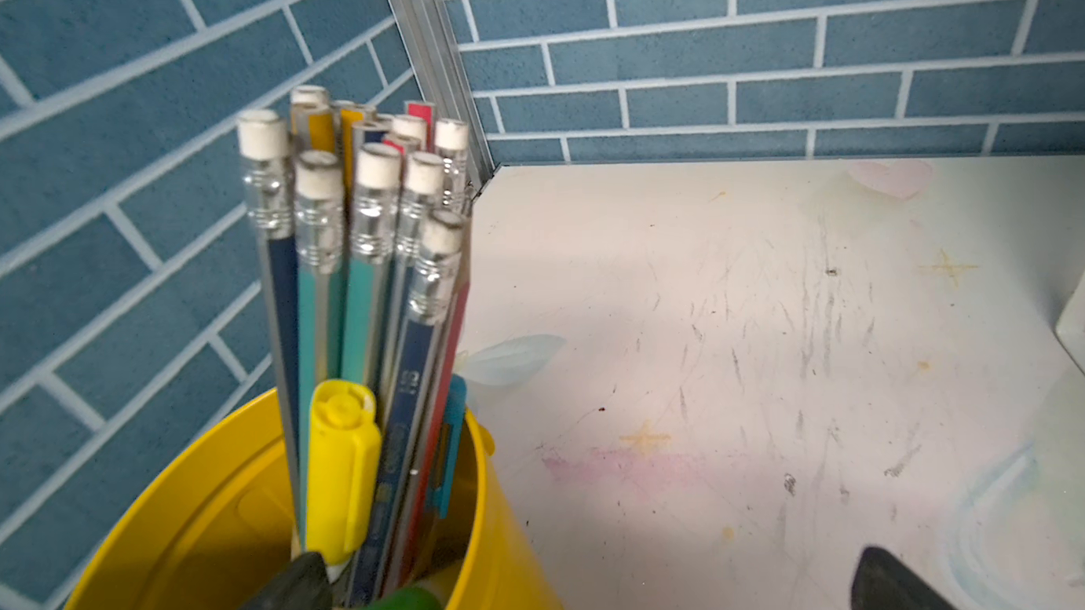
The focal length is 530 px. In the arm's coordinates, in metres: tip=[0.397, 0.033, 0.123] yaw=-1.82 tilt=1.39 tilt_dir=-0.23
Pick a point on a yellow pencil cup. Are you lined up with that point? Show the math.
Yellow pencil cup: pixel (195, 546)
Spot straight below the gripper: below the picture
Error right in the picture ≈ -0.112 m
Error up in the picture ≈ 0.025 m
Picture right, in the arm's axes = (cos(yaw), sin(yaw)) = (cos(-1.82), sin(-1.82)) = (-0.247, -0.969)
Picture up, in the arm's axes = (-sin(yaw), cos(yaw)) = (0.969, -0.247)
Move = error right × picture right + error up × picture up = -0.112 × (-0.247, -0.969) + 0.025 × (0.969, -0.247) = (0.052, 0.102) m
Target = tip + move = (0.397, 0.033) + (0.052, 0.102) = (0.449, 0.135) m
Distance to move = √(0.052² + 0.102²) = 0.114 m
Lined up (within 0.02 m)? 0.114 ≥ 0.02, so no
